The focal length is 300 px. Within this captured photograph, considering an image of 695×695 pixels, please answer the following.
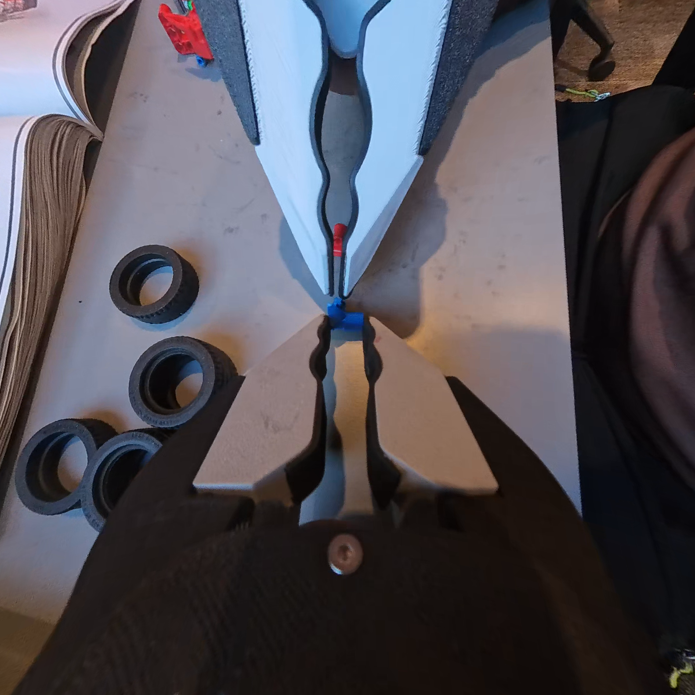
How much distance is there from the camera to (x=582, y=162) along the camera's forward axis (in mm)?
252

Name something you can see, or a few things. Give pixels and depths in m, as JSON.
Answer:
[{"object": "red partial build", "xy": [184, 29], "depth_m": 0.189}, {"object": "grey table", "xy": [186, 186], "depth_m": 0.188}, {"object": "open instruction booklet", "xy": [41, 209], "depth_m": 0.167}]

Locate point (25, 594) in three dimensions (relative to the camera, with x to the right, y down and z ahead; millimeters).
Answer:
(-151, 116, 139)

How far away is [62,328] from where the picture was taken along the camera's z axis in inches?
6.75

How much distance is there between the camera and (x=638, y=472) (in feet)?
0.648

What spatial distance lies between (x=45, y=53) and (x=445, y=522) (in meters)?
0.318

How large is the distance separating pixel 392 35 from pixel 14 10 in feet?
1.172

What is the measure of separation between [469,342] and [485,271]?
0.040m

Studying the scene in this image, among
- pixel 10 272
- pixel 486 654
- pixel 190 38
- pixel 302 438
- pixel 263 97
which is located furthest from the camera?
pixel 190 38

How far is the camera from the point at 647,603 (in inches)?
7.35

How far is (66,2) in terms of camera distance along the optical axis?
0.237m

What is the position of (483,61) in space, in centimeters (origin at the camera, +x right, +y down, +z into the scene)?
(8.6, -18.2, 18.8)

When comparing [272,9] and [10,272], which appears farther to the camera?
[10,272]

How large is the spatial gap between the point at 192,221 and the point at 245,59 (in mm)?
107

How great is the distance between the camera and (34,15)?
0.731 ft

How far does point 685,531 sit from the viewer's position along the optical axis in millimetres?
188

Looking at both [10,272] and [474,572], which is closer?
[474,572]

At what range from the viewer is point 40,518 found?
14.6 cm
